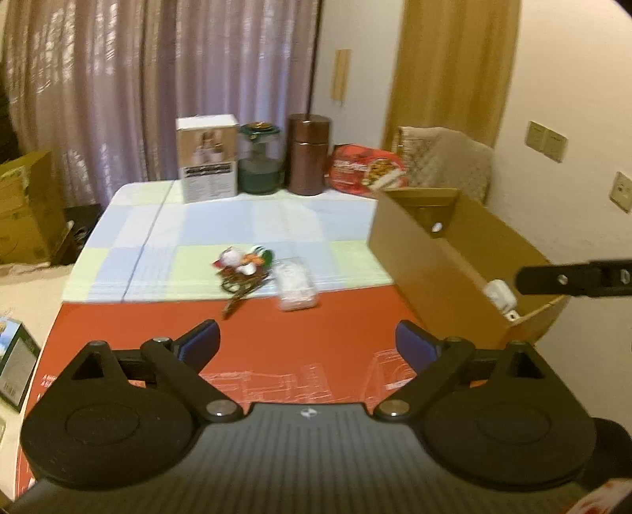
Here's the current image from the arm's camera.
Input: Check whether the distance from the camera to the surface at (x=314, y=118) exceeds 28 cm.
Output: Yes.
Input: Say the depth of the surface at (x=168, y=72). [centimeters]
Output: It's about 113.3 cm away.
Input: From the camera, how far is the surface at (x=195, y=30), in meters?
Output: 1.068 m, roughly.
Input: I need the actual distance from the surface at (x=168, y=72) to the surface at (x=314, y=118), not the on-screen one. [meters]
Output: About 1.007 m apart.
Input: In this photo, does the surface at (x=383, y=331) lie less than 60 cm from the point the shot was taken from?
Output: Yes.
